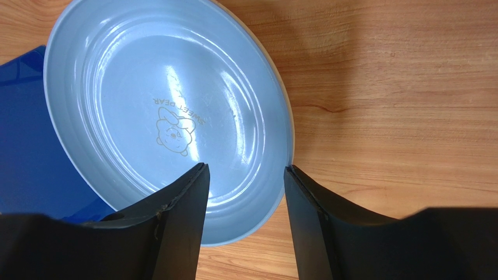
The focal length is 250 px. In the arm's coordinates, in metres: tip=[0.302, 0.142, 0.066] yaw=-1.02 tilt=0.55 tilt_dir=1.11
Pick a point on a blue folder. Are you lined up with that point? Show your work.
Blue folder: at (23, 146)
Where the gripper would land: (259, 145)
Offset right in the image ≈ -0.294 m
Offset up in the image ≈ -0.049 m
Image right, in the arm's axes = (cos(yaw), sin(yaw)) = (cos(-1.02), sin(-1.02)) = (0.523, -0.852)
Image up, in the arm's axes = (-sin(yaw), cos(yaw)) = (0.852, 0.523)
Move = offset right × image right + offset up × image up = -0.294 × (0.523, -0.852) + (-0.049) × (0.852, 0.523) = (-0.196, 0.225) m
New position = tip + move = (0.302, 0.142) + (-0.196, 0.225) = (0.106, 0.367) m
Distance to move = √((-0.196)² + 0.225²) = 0.298 m
Lined up (within 0.02 m)? 0.298 ≥ 0.02, so no
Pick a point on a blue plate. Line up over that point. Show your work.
Blue plate: at (146, 87)
Where the gripper would land: (259, 145)
Offset right in the image ≈ -0.093 m
Offset up in the image ≈ 0.035 m
Image right, in the arm's axes = (cos(yaw), sin(yaw)) = (cos(-1.02), sin(-1.02)) = (0.523, -0.852)
Image up, in the arm's axes = (-sin(yaw), cos(yaw)) = (0.852, 0.523)
Move = offset right × image right + offset up × image up = -0.093 × (0.523, -0.852) + 0.035 × (0.852, 0.523) = (-0.019, 0.098) m
New position = tip + move = (0.302, 0.142) + (-0.019, 0.098) = (0.283, 0.240) m
Distance to move = √((-0.019)² + 0.098²) = 0.100 m
Already lined up (within 0.02 m)? 0.100 ≥ 0.02, so no
